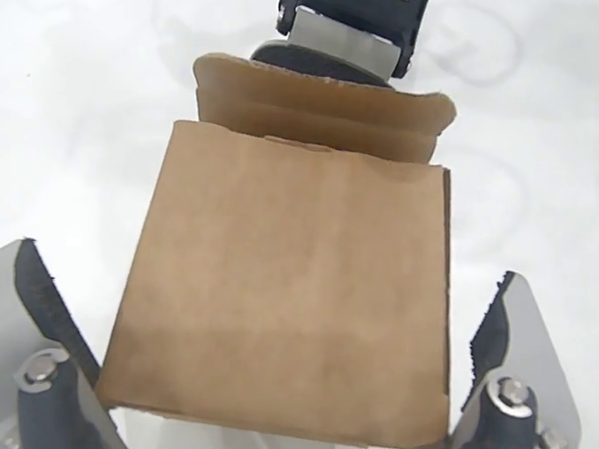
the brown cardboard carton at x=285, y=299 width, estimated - 8.3 cm.
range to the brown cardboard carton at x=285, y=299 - 10.8 cm.
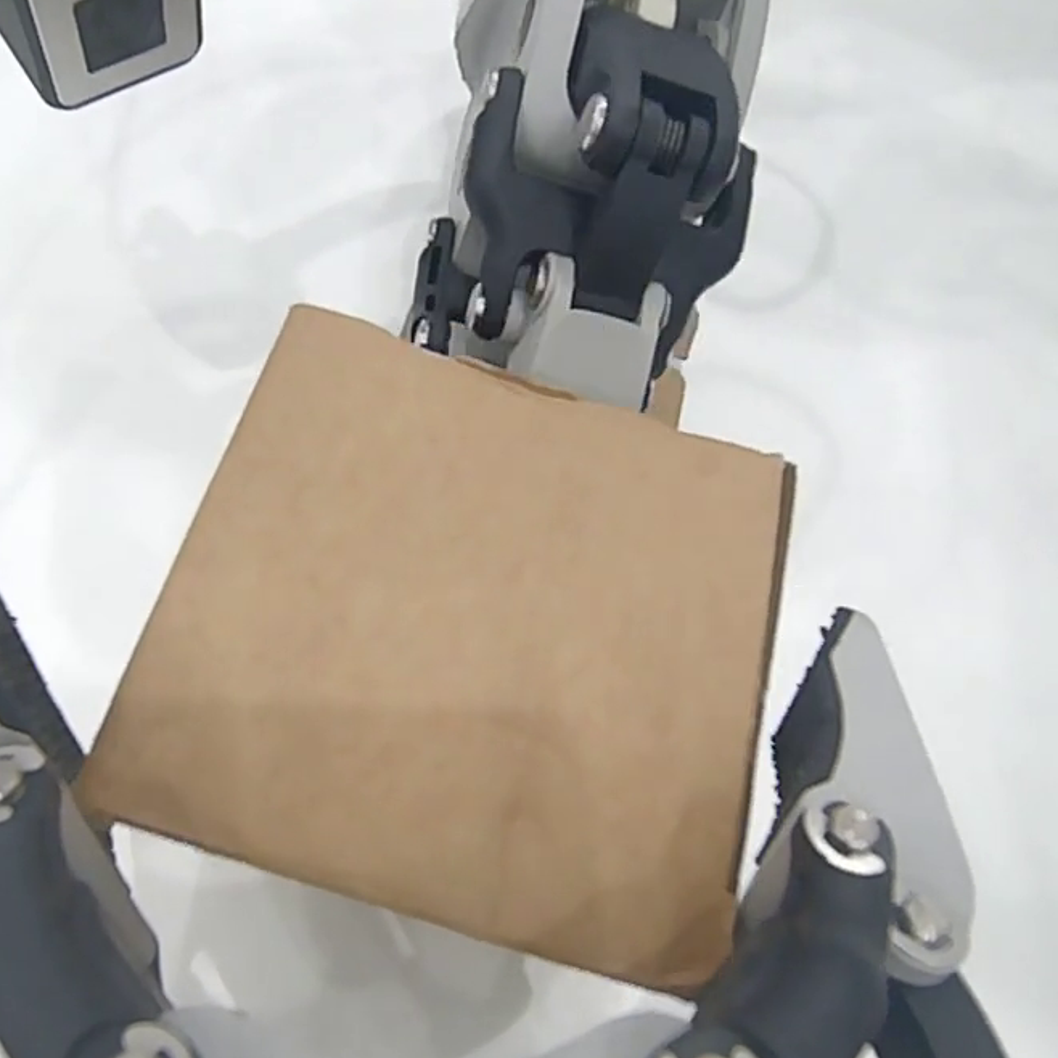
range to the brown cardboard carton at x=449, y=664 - 10.5 cm.
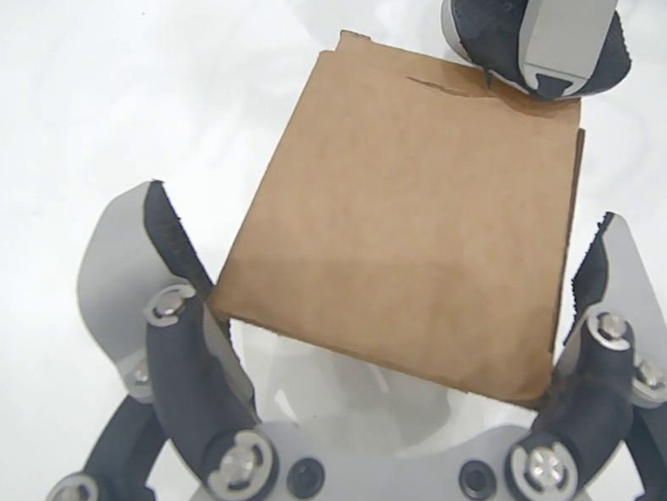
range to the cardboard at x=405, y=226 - 10.2 cm.
